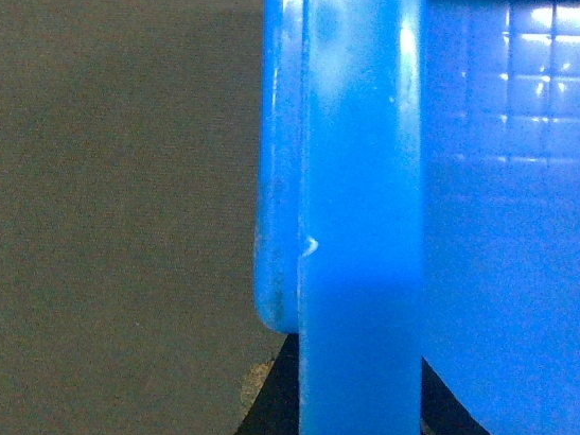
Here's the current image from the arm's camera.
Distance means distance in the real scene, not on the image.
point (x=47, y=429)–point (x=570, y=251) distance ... 13 inches
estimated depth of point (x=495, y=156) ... 9 inches
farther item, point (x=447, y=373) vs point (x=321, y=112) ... Point (x=447, y=373)
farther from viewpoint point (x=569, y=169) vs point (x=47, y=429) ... Point (x=47, y=429)
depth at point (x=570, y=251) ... 9 inches
